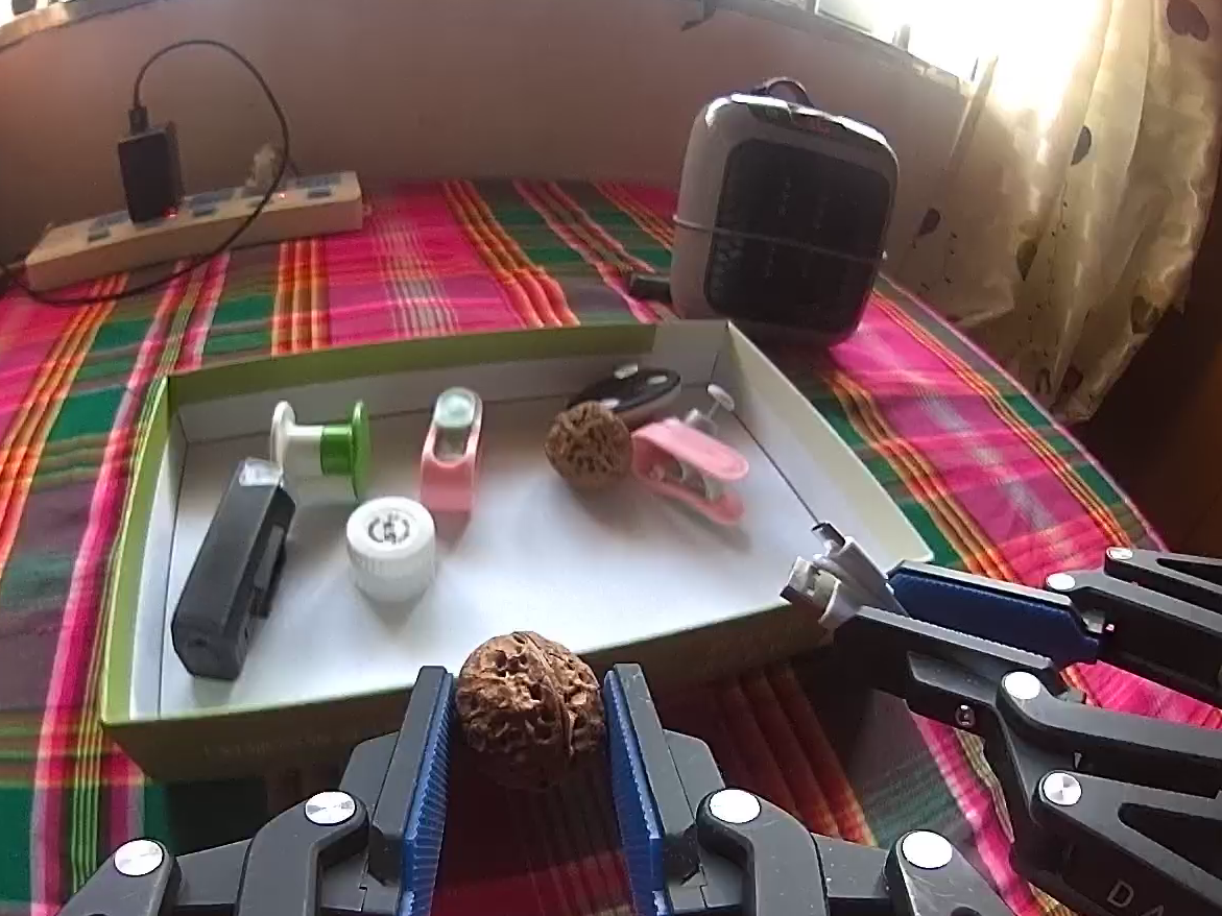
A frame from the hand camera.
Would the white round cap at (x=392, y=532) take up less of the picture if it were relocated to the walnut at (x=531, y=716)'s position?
No
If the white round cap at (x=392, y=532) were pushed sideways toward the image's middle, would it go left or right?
Right
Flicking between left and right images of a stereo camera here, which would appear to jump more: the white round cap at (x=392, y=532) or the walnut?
The walnut
